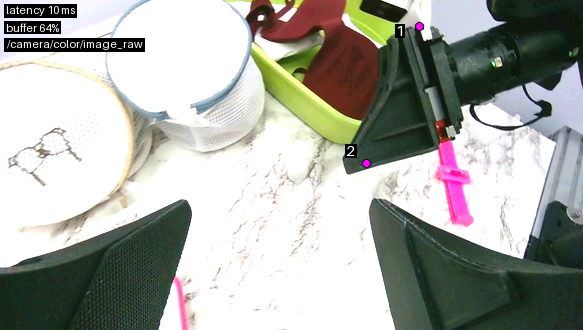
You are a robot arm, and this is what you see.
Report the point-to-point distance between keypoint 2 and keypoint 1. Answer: 11.8 cm
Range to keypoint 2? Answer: 26.8 cm
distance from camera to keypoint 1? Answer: 23.5 cm
